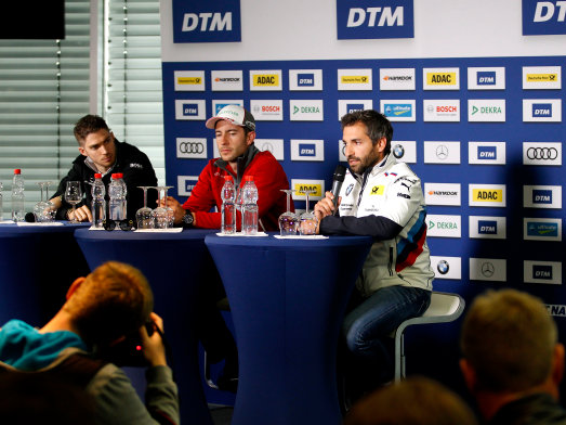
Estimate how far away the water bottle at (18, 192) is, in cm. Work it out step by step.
Opposite edges: (17, 168), (17, 222)
Actual span ≈ 32.0 cm
Apparent span = 222 − 168 = 54 px
Focal length ≈ 1560 px
Depth = focal length × actual span / apparent span = 1560 × 32.0 / 54 = 924.4 cm
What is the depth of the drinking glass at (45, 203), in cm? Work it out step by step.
Opposite edges: (44, 181), (44, 222)
Actual span ≈ 23.0 cm
Apparent span = 222 − 181 = 41 px
Depth = focal length × actual span / apparent span = 1560 × 23.0 / 41 = 875.1 cm
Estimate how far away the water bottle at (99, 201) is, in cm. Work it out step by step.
Opposite edges: (99, 173), (98, 229)
Actual span ≈ 29.7 cm
Apparent span = √((99 − 98)² + (229 − 173)²) = 56 px
Depth = focal length × actual span / apparent span = 1560 × 29.7 / 56 = 827.4 cm
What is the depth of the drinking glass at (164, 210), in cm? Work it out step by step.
Opposite edges: (160, 186), (164, 229)
Actual span ≈ 21.5 cm
Apparent span = √((164 − 160)² + (229 − 186)²) = 43 px
Depth = focal length × actual span / apparent span = 1560 × 21.5 / 43 = 780.0 cm
